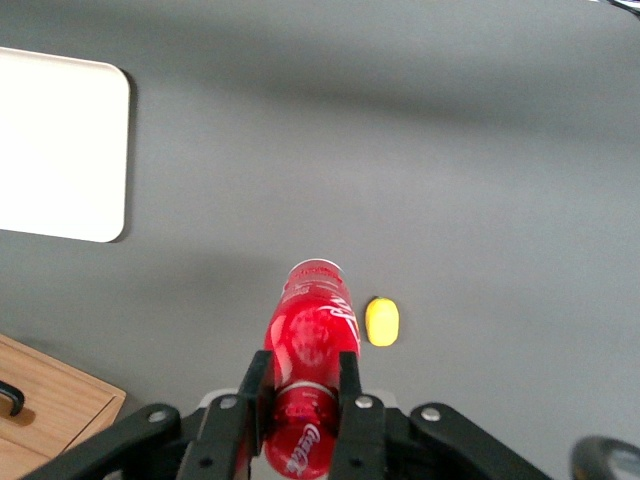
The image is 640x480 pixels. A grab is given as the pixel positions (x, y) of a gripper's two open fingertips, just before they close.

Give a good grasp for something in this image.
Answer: [[358, 318], [401, 317]]

